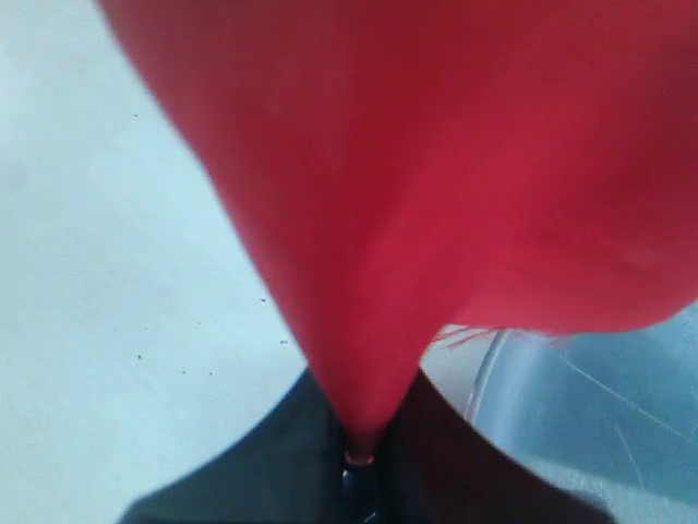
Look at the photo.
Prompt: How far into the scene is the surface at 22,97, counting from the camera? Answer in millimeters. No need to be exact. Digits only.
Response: 311

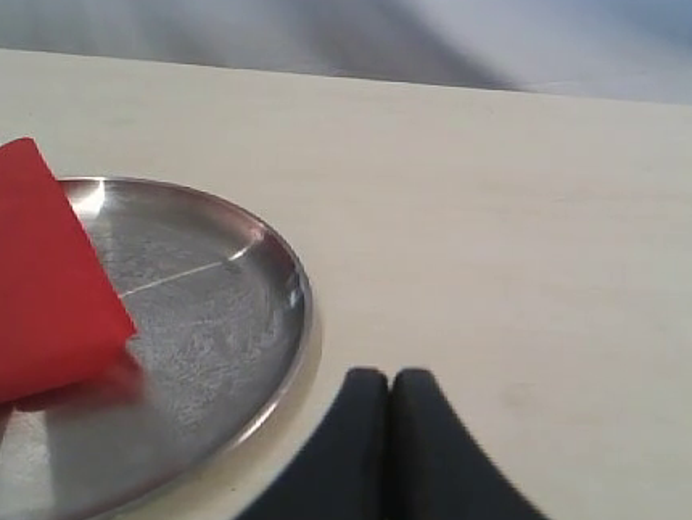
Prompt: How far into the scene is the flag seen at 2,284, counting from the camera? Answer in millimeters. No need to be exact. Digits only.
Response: 381

